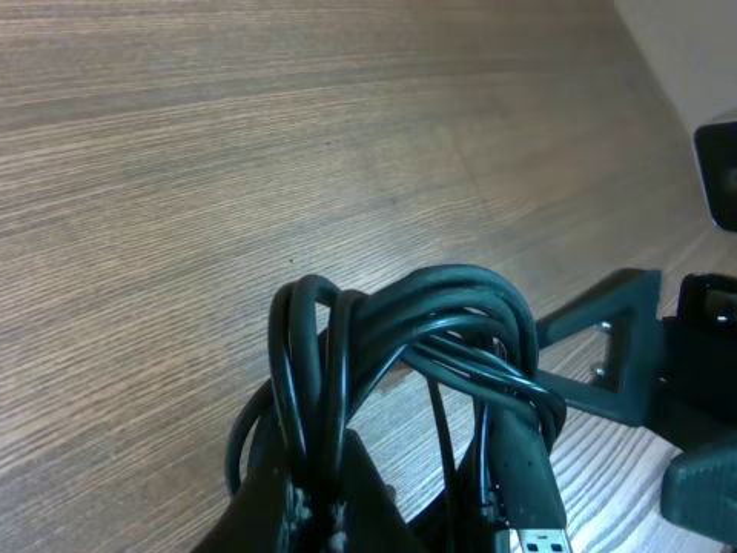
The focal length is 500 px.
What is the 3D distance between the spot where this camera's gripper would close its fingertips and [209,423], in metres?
0.173

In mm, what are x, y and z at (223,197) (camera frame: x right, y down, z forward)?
(-87, -47, 292)

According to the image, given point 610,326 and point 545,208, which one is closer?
point 610,326

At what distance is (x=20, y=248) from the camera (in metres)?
0.222

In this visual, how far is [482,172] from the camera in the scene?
1.442ft

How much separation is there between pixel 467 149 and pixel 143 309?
304 mm

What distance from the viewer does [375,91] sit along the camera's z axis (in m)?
0.396

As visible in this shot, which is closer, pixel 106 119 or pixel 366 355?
pixel 366 355

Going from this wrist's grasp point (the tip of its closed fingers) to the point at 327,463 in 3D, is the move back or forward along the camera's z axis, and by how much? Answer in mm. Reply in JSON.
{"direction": "back", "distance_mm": 19}

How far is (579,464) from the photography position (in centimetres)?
39.2

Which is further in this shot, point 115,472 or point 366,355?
point 115,472

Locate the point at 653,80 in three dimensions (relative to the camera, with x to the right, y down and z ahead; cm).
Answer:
(38.9, -26.9, 72.0)

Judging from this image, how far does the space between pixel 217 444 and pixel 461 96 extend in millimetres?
363

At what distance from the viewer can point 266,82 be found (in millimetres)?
338

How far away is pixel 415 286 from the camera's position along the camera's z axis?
4.06 inches

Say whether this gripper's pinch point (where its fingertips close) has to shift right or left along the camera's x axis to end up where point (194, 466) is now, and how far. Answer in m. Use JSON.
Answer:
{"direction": "left", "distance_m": 0.075}

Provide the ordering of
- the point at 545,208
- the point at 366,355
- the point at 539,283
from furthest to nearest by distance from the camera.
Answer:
the point at 545,208 > the point at 539,283 > the point at 366,355

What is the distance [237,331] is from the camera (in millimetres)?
271

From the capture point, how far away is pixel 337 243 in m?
0.328

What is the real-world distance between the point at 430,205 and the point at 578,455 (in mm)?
222

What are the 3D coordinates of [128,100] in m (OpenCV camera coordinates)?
(-0.140, -0.102, 0.276)

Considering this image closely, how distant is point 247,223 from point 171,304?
7.0 centimetres

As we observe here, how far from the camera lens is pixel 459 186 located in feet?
1.366

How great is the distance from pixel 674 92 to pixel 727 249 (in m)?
0.225

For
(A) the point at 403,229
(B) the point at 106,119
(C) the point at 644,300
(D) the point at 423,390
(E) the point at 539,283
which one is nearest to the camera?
(C) the point at 644,300

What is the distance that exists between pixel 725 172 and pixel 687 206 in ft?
1.745

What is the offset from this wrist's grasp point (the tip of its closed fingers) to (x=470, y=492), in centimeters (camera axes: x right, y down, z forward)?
(3.6, 2.1, 3.5)
